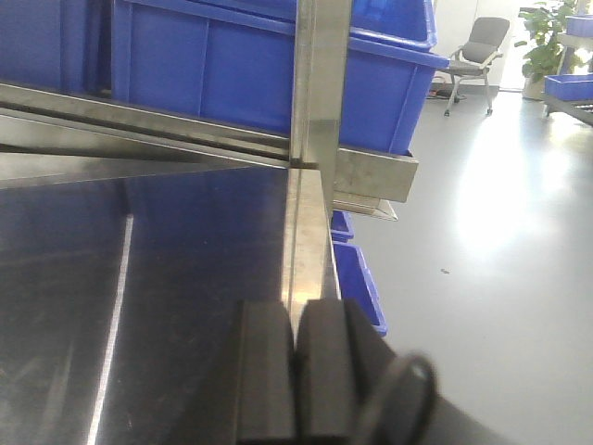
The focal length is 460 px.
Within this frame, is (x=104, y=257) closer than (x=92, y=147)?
Yes

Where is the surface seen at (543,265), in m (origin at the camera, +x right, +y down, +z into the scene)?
(1.155, 0.270, 2.157)

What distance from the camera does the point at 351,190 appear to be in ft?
2.23

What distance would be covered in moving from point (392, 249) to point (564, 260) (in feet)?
2.67

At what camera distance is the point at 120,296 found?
13.30 inches

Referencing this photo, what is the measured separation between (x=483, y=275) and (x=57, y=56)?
191.3 centimetres

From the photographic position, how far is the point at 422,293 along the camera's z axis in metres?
1.92

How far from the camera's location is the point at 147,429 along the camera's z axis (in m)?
0.24

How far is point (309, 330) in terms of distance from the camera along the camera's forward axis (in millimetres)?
100

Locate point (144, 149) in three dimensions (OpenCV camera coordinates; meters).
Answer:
(-0.204, -0.078, 0.612)

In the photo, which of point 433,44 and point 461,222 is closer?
point 433,44

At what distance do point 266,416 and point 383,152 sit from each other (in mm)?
635

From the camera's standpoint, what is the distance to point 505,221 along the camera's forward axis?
255.2 cm

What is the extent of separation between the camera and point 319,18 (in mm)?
549

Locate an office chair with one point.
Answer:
(477, 45)

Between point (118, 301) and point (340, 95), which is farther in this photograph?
point (340, 95)

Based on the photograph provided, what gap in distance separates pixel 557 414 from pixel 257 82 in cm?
138.6

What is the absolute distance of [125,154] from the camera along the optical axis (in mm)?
617
